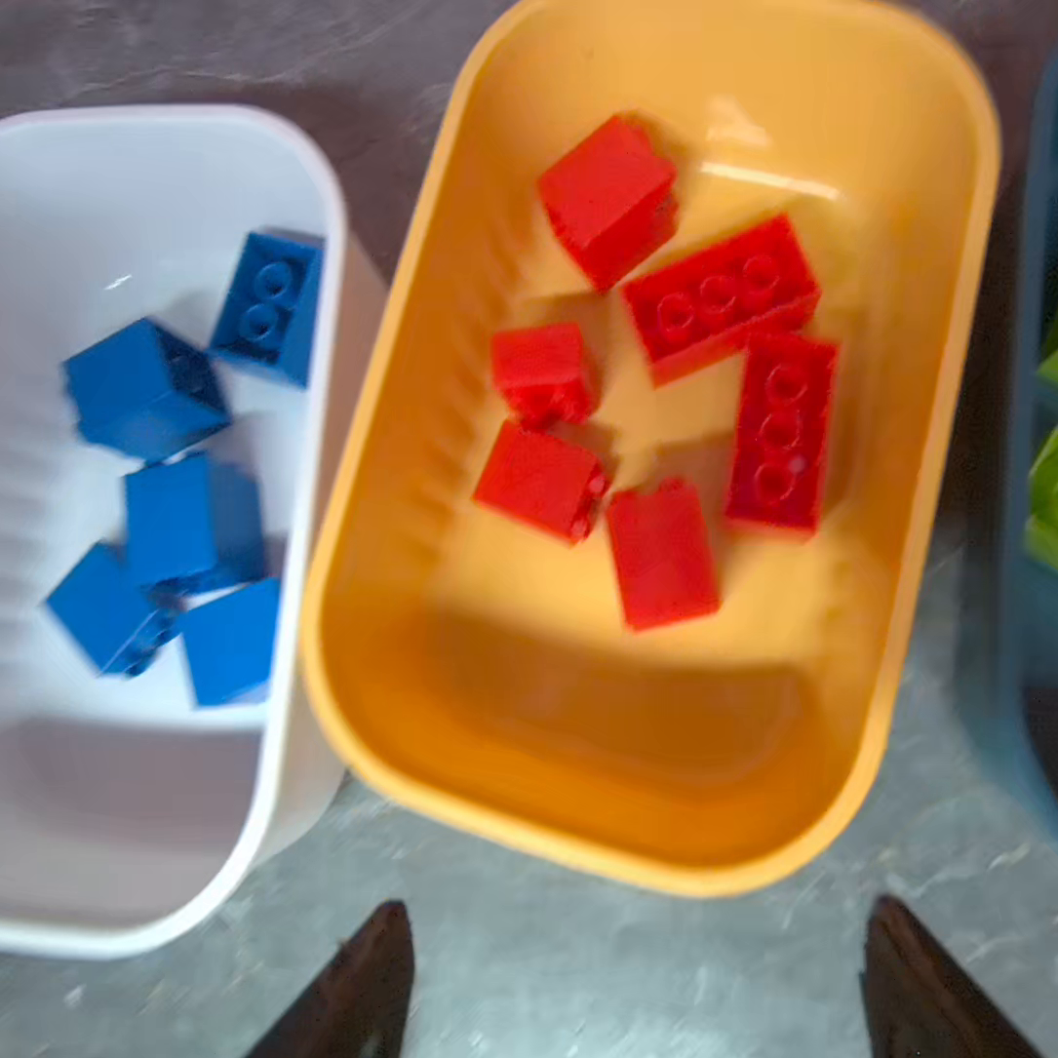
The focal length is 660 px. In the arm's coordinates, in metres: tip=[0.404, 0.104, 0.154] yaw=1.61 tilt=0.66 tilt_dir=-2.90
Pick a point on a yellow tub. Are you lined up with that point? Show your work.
Yellow tub: at (669, 758)
Where the gripper would land, going straight down: (677, 809)
Offset right in the picture ≈ -0.005 m
Offset up in the picture ≈ 0.012 m
Picture right, in the arm's axes = (cos(yaw), sin(yaw)) = (cos(1.61), sin(1.61)) = (-0.039, 0.999)
Picture up, in the arm's axes = (-sin(yaw), cos(yaw)) = (-0.999, -0.039)
Move = offset right × picture right + offset up × picture up = -0.005 × (-0.039, 0.999) + 0.012 × (-0.999, -0.039) = (-0.012, -0.005) m
Goal = tip + move = (0.404, 0.104) + (-0.012, -0.005) = (0.392, 0.099) m
Length of the move = √((-0.012)² + (-0.005)²) = 0.013 m
Lined up (within 0.02 m)? 0.013 < 0.02, so yes
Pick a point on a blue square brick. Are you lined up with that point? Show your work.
Blue square brick: at (142, 379)
Where the gripper would land, going straight down: (677, 809)
Offset right in the picture ≈ -0.192 m
Offset up in the picture ≈ 0.140 m
Picture right, in the arm's axes = (cos(yaw), sin(yaw)) = (cos(1.61), sin(1.61)) = (-0.039, 0.999)
Picture up, in the arm's axes = (-sin(yaw), cos(yaw)) = (-0.999, -0.039)
Move = offset right × picture right + offset up × picture up = -0.192 × (-0.039, 0.999) + 0.140 × (-0.999, -0.039) = (-0.132, -0.197) m
Goal = tip + move = (0.404, 0.104) + (-0.132, -0.197) = (0.272, -0.093) m
Length of the move = √((-0.132)² + (-0.197)²) = 0.237 m
Lined up (within 0.02 m)? 0.237 ≥ 0.02, so no
